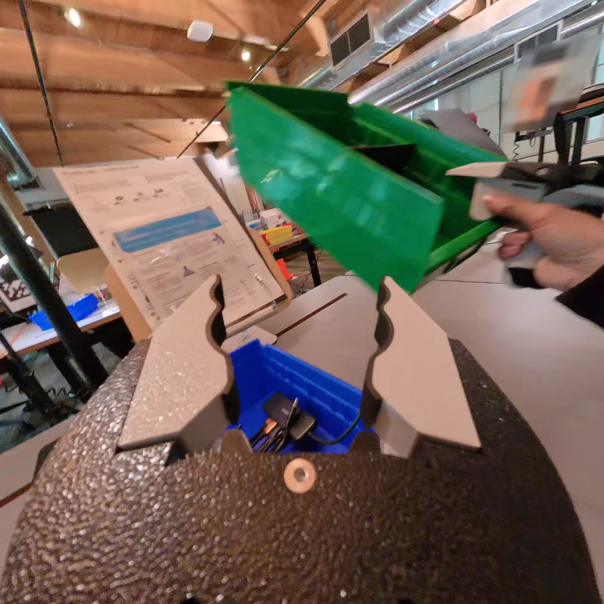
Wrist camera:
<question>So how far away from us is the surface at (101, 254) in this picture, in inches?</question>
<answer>Depth: 56 in.</answer>
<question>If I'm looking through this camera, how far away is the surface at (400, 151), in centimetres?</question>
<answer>About 33 cm.</answer>
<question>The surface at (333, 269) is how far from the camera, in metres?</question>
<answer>3.92 m or so.</answer>
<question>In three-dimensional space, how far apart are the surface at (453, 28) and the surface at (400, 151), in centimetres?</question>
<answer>They're about 621 cm apart.</answer>
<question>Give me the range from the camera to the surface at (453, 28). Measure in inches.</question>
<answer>It's about 164 in away.</answer>
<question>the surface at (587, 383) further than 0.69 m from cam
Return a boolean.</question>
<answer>False</answer>
